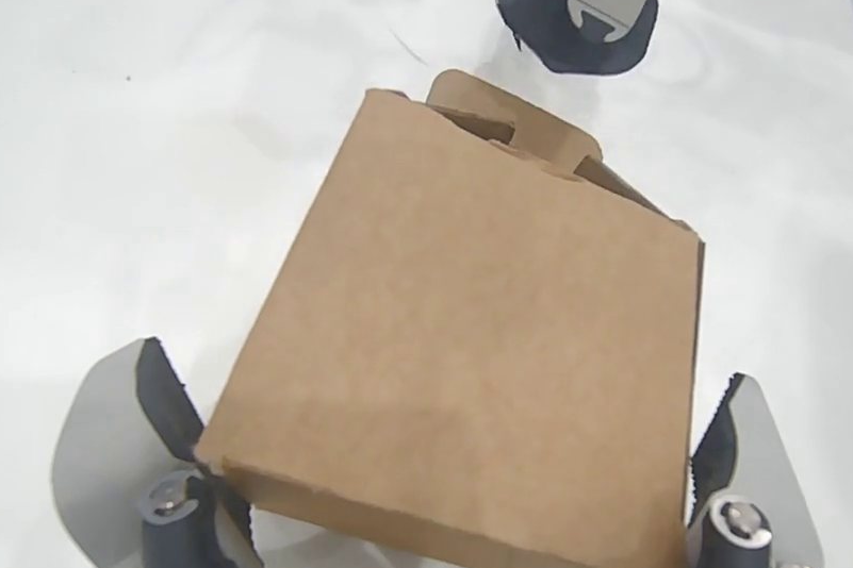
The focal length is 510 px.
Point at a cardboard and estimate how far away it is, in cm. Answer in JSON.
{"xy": [462, 374], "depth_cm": 8.9}
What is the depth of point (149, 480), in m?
0.078
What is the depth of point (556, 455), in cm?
8.8
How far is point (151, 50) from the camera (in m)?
0.184
